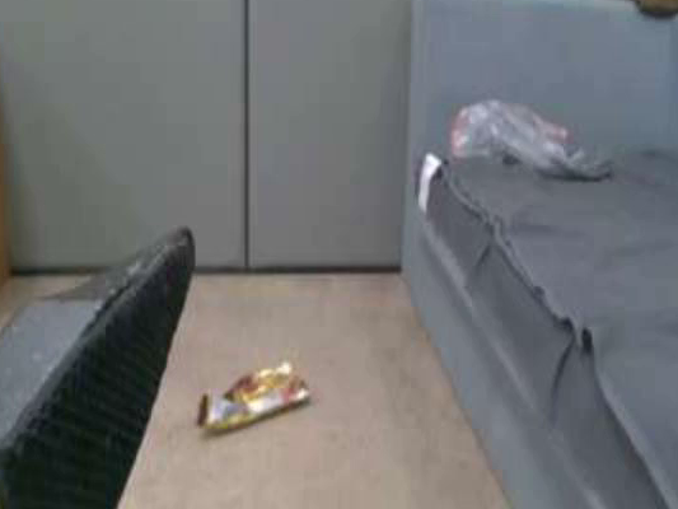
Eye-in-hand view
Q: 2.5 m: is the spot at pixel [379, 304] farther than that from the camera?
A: no
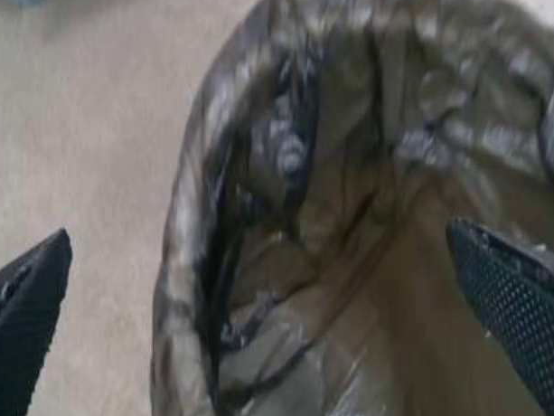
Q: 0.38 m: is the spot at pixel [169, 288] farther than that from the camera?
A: no
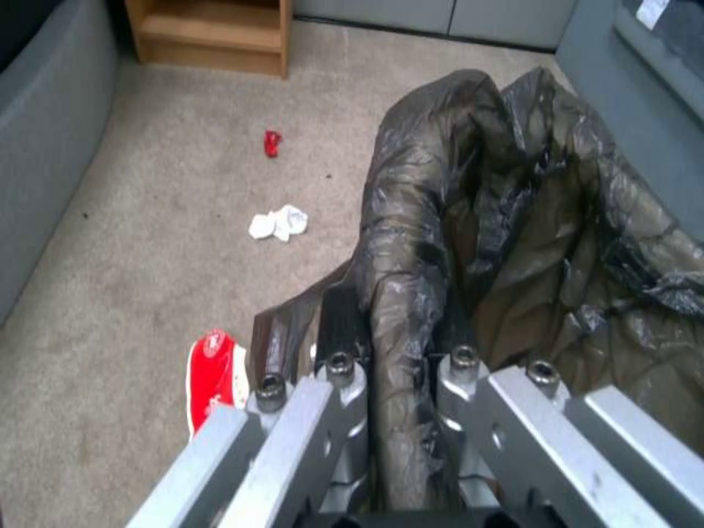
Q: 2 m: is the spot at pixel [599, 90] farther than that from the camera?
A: no
